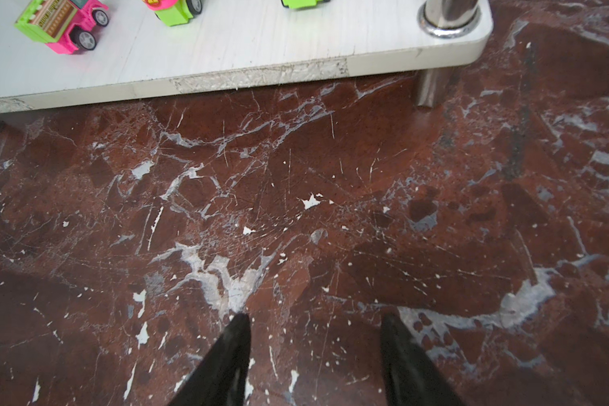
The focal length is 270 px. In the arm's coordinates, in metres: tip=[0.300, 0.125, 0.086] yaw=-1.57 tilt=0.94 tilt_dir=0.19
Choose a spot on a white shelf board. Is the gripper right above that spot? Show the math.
White shelf board: pixel (253, 43)
Going straight down, the gripper lands at: (340, 319)
Offset right in the image ≈ -0.039 m
Offset up in the image ≈ 0.148 m
Image right, in the arm's axes = (cos(yaw), sin(yaw)) = (cos(-1.57), sin(-1.57)) = (0.001, -1.000)
Image up, in the arm's axes = (-sin(yaw), cos(yaw)) = (1.000, 0.001)
Move = offset right × image right + offset up × image up = -0.039 × (0.001, -1.000) + 0.148 × (1.000, 0.001) = (0.148, 0.039) m
Goal = tip + move = (0.300, 0.125) + (0.148, 0.039) = (0.448, 0.164) m
Length of the move = √(0.148² + 0.039²) = 0.153 m
Lined up (within 0.02 m)? 0.153 ≥ 0.02, so no
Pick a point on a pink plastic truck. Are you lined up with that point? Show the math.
Pink plastic truck: pixel (61, 14)
Going straight down, the gripper lands at: (340, 319)
Offset right in the image ≈ -0.174 m
Offset up in the image ≈ 0.180 m
Image right, in the arm's axes = (cos(yaw), sin(yaw)) = (cos(-1.57), sin(-1.57)) = (0.001, -1.000)
Image up, in the arm's axes = (-sin(yaw), cos(yaw)) = (1.000, 0.001)
Move = offset right × image right + offset up × image up = -0.174 × (0.001, -1.000) + 0.180 × (1.000, 0.001) = (0.180, 0.174) m
Goal = tip + move = (0.300, 0.125) + (0.180, 0.174) = (0.480, 0.299) m
Length of the move = √(0.180² + 0.174²) = 0.250 m
Lined up (within 0.02 m)? 0.250 ≥ 0.02, so no
